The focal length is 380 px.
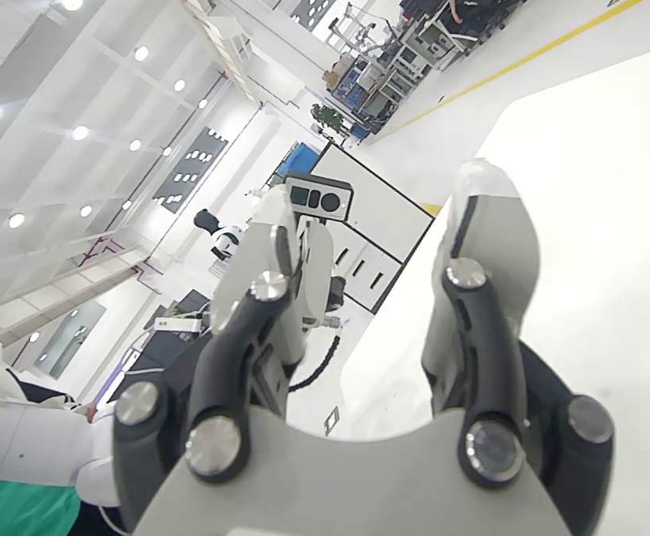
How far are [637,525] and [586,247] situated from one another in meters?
0.21

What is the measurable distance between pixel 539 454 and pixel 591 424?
12 millimetres

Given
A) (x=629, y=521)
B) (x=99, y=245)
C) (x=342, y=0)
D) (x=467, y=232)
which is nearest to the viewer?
(x=467, y=232)

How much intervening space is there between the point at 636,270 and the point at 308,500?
319 mm

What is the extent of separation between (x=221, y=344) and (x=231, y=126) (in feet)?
26.35

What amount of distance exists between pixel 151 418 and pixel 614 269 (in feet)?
1.14

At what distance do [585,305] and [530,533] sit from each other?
30.7 cm

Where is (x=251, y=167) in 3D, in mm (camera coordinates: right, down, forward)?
(-1389, -1969, 7278)

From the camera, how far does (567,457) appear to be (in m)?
0.08

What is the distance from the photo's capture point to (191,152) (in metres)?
7.38

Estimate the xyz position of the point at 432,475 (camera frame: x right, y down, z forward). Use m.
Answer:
(0.019, 0.035, 0.071)

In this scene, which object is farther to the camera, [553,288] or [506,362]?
[553,288]

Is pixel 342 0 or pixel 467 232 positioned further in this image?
pixel 342 0

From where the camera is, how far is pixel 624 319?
271 mm

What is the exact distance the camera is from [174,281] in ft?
25.62

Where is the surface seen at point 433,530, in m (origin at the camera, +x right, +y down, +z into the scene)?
(0.017, 0.041, 0.065)

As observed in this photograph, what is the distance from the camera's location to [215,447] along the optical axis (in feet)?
0.25

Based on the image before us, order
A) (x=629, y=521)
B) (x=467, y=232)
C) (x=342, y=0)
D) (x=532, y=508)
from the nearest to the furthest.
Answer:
(x=532, y=508)
(x=467, y=232)
(x=629, y=521)
(x=342, y=0)

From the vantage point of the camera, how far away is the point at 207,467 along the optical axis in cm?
7.3

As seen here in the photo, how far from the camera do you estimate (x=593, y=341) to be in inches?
11.30

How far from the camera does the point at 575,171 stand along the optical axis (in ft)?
1.30

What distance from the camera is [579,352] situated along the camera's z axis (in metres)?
0.29

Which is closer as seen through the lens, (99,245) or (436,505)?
(436,505)
